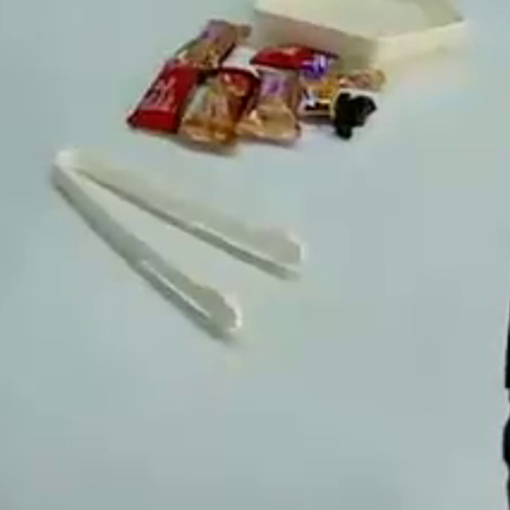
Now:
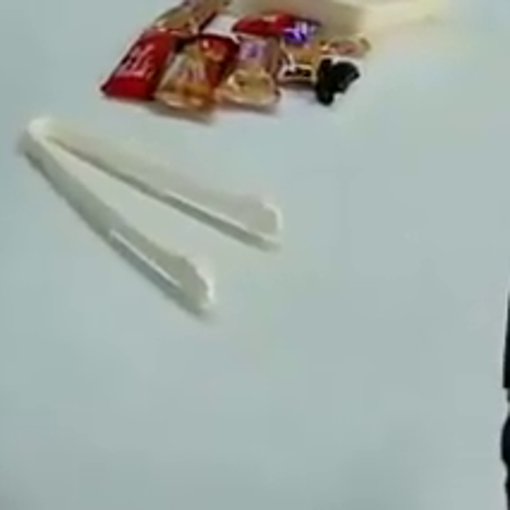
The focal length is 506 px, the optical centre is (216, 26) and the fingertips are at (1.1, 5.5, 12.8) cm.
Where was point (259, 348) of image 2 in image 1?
[284, 373]
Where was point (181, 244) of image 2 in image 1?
[210, 276]
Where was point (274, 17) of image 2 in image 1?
[292, 50]
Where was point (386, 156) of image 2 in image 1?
[402, 188]
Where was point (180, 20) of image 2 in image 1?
[201, 52]
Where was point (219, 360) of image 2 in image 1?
[241, 385]
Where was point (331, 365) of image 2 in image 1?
[350, 387]
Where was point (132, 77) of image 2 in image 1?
[157, 111]
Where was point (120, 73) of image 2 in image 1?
[145, 106]
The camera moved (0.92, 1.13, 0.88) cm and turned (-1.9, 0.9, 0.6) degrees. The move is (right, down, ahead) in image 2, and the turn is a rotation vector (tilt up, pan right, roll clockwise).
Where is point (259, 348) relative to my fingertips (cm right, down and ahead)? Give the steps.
In image 1: (284, 373)
Lens distortion: too large to triangulate
Estimated depth ~ 14.9 cm
Right of the camera ~ 1.5 cm
Down from the camera ~ 11.1 cm
From the fingertips = (right, down, depth) - fingertips = (1.5, 11.1, 14.9) - (1.1, 5.5, 12.8) = (0.4, 5.6, 2.1) cm
Is that point where the fingertips would close? no
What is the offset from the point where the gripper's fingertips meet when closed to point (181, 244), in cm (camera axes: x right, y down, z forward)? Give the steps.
In image 1: (210, 276)
Lens distortion: significant, but it mostly cancels in the depth
With the camera's turn undone = (210, 276) rotated by (1.9, -0.9, -0.6) degrees = (205, 256)
Shift in x = 205 - 181 = 24 px
Pixels from centre = 205 - 216 = -11 px
Depth = (focal length * move right - pixels from centre * move ahead) / shift = (506 * 0.92 - (-11) * 0.88) / 24 = (465.52 - (-9.68)) / 24 = 475.2 / 24 = 19.8 cm
Right of the camera ~ -1.5 cm
Down from the camera ~ 9.2 cm
From the fingertips = (right, down, depth) - fingertips = (-1.5, 9.2, 19.8) - (1.1, 5.5, 12.8) = (-2.6, 3.7, 7.0) cm
Is that point where the fingertips would close? no
